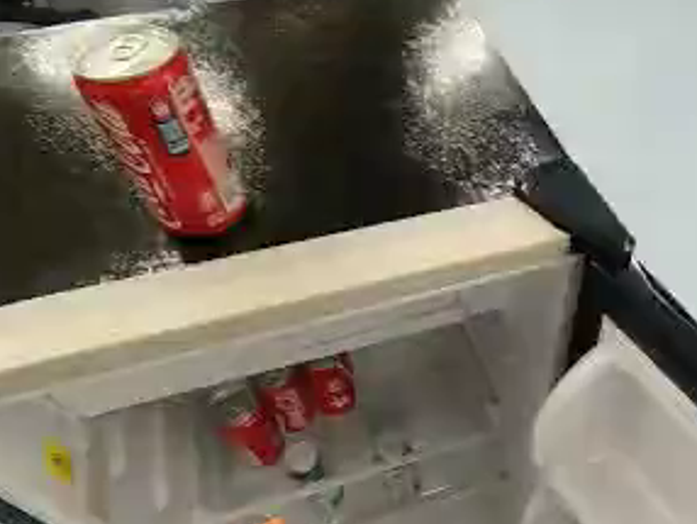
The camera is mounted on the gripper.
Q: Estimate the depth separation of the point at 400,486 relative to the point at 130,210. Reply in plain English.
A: 325 mm.
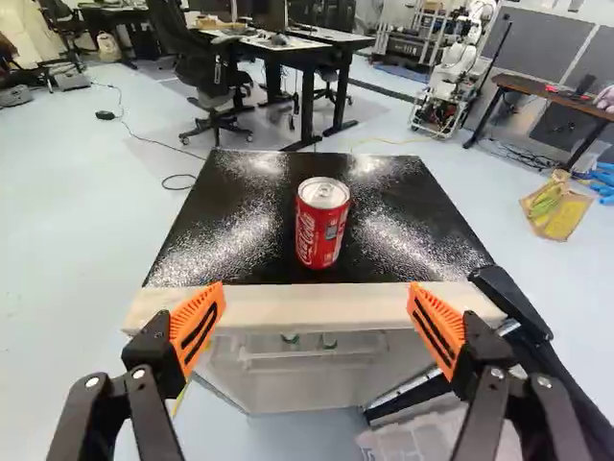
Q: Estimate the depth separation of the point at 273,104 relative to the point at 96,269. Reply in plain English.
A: 1804 mm.
